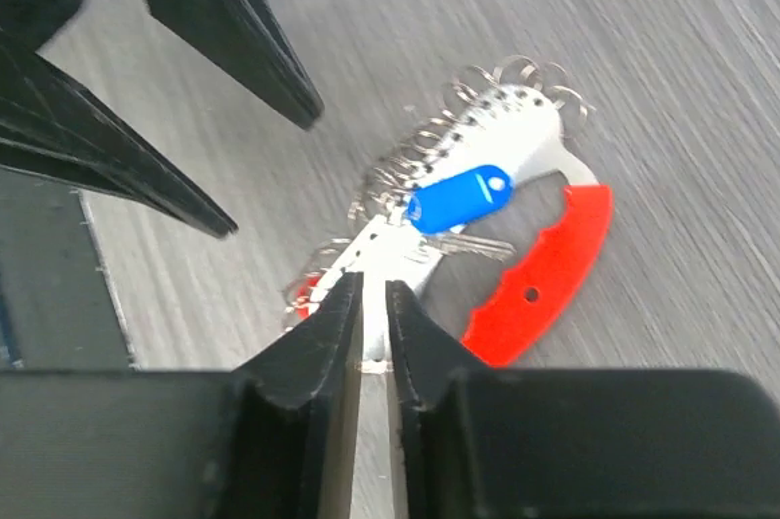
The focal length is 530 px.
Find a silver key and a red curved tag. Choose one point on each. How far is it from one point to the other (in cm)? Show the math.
Silver key: at (451, 244), depth ≈ 24.0 cm
Red curved tag: at (541, 284), depth ≈ 22.7 cm
Difference in the image plane ≈ 4.1 cm
Depth difference = 24.0 - 22.7 = 1.3 cm
Straight-line distance = √(difference in the image plane² + depth difference²) = √(4.1² + 1.3²) = 4.3 cm
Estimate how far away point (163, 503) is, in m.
0.030
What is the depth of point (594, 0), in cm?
25.0
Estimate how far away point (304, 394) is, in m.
0.069
